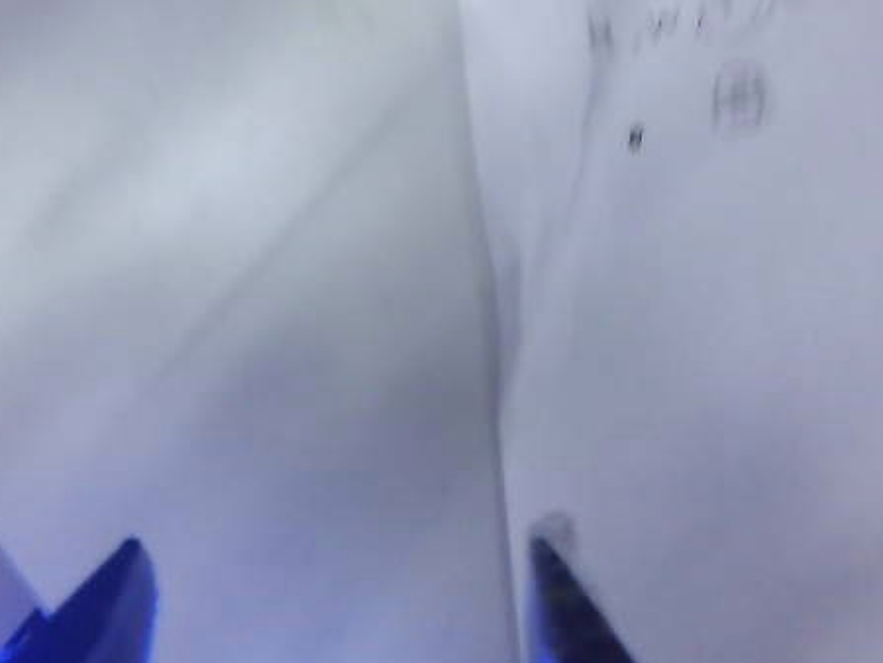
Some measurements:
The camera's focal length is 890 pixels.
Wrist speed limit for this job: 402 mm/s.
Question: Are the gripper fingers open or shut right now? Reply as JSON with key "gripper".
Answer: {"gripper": "open"}

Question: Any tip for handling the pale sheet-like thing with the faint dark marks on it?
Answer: Grip it gently by an edge so it doesn't crease or tear.

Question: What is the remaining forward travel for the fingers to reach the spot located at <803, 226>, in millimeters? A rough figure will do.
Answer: 92

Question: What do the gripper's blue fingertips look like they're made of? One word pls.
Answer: Plastic

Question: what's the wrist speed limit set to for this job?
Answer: The wrist speed limit is 402 mm/s.

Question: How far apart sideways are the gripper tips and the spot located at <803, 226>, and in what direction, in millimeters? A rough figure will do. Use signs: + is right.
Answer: 85

